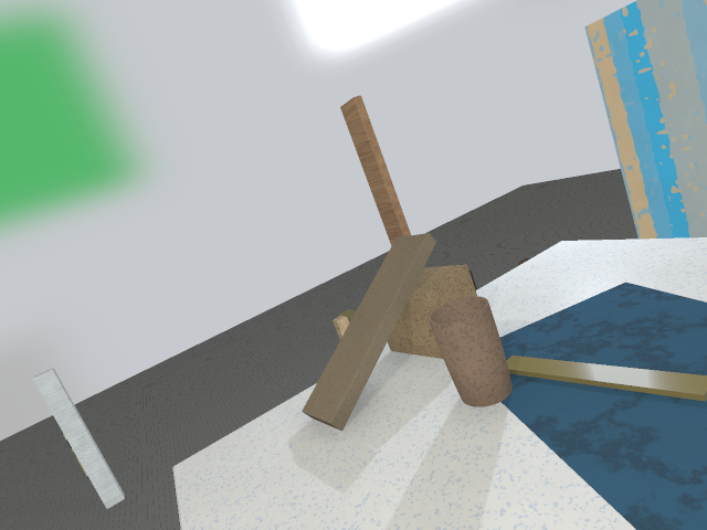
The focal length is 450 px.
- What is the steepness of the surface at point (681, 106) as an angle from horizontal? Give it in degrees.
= 90
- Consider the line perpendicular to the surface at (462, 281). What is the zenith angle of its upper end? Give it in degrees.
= 90
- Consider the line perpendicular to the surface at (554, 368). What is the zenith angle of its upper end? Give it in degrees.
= 0
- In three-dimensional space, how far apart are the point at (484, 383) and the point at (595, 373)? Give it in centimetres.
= 9
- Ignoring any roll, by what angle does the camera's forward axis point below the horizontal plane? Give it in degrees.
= 11
